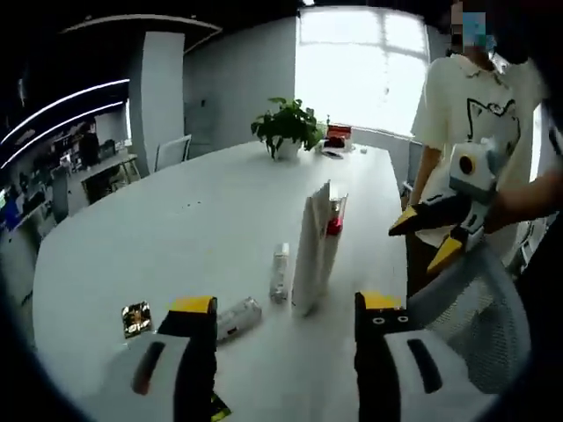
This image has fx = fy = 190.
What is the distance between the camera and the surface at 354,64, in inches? It's roughly 66.0in from the lens.
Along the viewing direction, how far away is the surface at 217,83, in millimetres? Around 2454mm.
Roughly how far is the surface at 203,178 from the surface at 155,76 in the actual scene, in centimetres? Around 244.5cm, point to point.
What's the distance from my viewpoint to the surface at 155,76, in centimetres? Approximately 158.8cm.
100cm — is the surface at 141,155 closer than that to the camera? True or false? false
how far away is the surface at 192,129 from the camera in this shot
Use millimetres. Its depth is about 3072mm.
